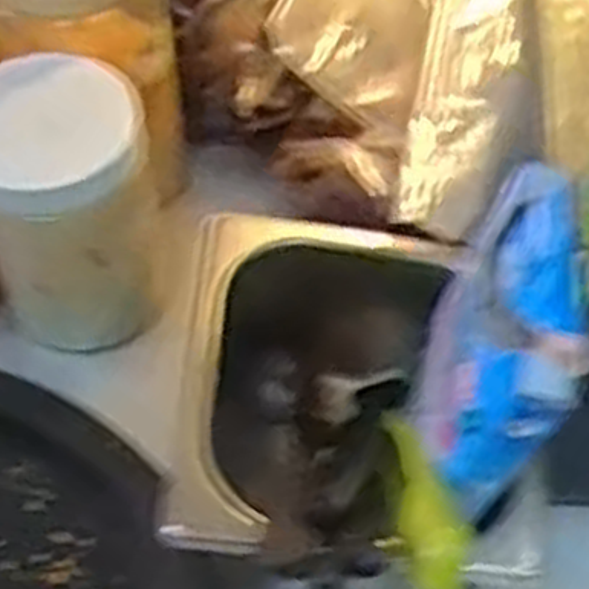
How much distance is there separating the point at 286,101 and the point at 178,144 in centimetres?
7.2

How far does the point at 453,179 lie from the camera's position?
614 mm

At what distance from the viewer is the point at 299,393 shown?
24.65 inches

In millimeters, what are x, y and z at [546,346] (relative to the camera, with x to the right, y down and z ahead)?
(97, 20, 467)

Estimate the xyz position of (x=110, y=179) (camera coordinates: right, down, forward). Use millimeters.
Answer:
(-91, -56, 621)

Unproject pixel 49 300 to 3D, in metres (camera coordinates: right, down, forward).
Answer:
(-0.130, 0.004, 0.662)

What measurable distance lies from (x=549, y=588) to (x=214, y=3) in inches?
15.73

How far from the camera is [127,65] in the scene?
666 mm

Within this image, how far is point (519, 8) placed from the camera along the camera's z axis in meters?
0.67

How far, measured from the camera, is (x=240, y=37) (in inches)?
28.29

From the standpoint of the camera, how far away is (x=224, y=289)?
58.3 centimetres

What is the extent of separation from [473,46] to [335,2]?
0.248 feet

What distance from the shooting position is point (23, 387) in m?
0.61

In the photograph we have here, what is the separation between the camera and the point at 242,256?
583mm

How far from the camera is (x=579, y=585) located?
579mm

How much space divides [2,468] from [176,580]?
0.376 ft

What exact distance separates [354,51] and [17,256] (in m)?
0.20

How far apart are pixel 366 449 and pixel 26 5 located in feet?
1.01
